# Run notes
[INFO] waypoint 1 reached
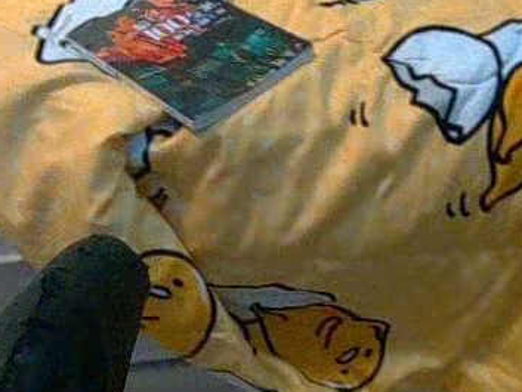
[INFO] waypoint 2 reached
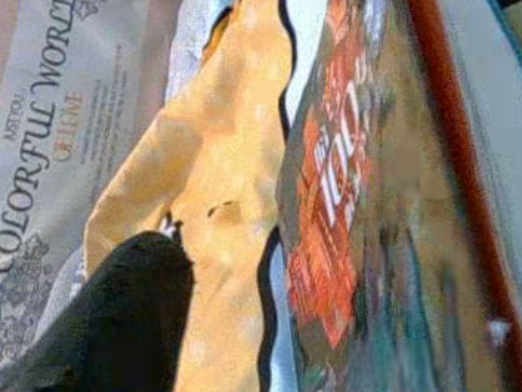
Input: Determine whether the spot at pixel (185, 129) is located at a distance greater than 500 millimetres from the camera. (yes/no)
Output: No.
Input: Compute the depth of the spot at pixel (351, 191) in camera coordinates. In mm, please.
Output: 153 millimetres.
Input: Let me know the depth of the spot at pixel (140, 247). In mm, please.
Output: 99 millimetres.
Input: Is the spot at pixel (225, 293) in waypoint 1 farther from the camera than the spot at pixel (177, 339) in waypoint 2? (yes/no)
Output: Yes.
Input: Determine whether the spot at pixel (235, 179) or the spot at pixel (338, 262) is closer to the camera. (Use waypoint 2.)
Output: The spot at pixel (338, 262).
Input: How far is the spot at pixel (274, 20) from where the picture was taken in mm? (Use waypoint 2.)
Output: 291 millimetres.
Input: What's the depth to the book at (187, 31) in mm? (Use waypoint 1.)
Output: 575 millimetres.
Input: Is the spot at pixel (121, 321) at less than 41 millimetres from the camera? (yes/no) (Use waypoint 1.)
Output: No.
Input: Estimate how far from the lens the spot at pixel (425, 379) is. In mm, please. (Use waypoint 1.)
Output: 634 millimetres.
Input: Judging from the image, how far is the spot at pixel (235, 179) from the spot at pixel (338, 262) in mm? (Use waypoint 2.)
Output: 152 millimetres.
